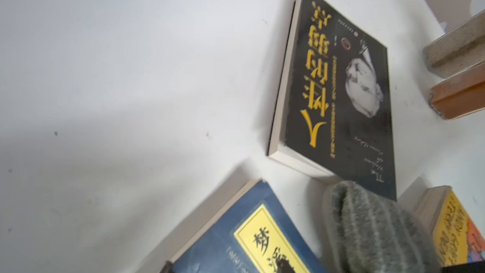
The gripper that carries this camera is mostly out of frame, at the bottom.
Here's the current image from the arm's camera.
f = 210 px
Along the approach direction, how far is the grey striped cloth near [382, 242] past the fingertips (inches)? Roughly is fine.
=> Approximately 2 inches.
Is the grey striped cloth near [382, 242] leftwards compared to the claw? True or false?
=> False.
